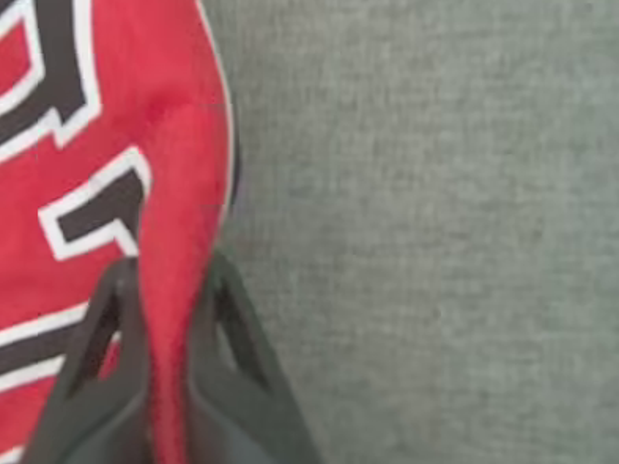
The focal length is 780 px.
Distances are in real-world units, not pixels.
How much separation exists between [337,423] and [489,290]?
1.20 inches

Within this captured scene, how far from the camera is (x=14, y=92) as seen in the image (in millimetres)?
105

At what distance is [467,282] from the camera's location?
126mm

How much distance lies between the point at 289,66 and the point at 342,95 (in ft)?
0.035

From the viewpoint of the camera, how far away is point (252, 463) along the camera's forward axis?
73mm

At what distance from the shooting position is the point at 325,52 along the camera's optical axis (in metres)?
0.137

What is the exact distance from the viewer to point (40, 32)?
10.2 cm

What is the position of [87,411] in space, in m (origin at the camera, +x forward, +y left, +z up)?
(0.074, 0.021, -0.018)

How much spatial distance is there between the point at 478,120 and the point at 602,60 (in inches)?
0.81

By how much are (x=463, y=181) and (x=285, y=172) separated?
0.091 ft

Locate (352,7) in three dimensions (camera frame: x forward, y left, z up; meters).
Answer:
(0.139, -0.007, 0.039)

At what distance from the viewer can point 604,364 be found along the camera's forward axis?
0.401 ft

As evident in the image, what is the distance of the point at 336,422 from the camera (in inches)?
4.88

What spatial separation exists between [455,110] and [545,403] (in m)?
0.047

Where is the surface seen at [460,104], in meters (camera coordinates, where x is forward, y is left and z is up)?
(0.133, -0.023, 0.021)

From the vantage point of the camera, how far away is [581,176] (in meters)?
0.128

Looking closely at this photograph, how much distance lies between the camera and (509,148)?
130 millimetres
